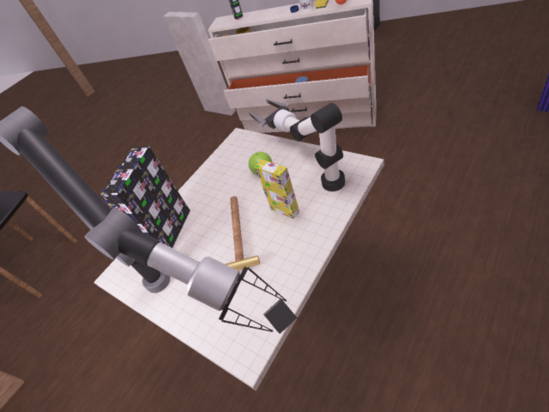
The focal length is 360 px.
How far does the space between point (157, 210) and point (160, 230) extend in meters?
0.06

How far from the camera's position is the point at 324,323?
1.59 m

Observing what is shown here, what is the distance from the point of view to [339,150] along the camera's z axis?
3.384ft

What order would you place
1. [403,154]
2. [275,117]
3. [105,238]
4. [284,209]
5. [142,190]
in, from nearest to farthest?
[105,238] → [142,190] → [284,209] → [275,117] → [403,154]

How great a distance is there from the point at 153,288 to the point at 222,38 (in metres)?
1.54

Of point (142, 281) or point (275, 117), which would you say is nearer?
point (142, 281)

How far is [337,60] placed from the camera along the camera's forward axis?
2050 millimetres

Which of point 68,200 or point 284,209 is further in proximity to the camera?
point 284,209

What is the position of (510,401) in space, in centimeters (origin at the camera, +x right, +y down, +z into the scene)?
(82.4, 68.0, 125.3)

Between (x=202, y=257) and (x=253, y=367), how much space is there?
0.37 meters

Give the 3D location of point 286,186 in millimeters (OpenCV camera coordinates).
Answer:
(34, -53, 995)

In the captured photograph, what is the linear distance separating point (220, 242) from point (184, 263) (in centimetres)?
54.0

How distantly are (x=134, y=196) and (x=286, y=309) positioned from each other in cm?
58.9

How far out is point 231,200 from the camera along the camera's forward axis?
3.833 feet

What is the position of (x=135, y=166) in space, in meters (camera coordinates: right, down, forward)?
(-0.369, -0.104, 0.958)

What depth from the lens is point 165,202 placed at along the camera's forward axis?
1082mm

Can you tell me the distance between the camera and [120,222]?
557mm

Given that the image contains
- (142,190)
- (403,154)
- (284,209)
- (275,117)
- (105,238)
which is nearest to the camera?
(105,238)

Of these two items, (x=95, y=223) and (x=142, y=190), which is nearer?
(x=95, y=223)

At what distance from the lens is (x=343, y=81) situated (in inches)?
78.86

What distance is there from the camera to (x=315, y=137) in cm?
242.6

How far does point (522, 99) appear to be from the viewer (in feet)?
7.21

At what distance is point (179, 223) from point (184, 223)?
2.5cm
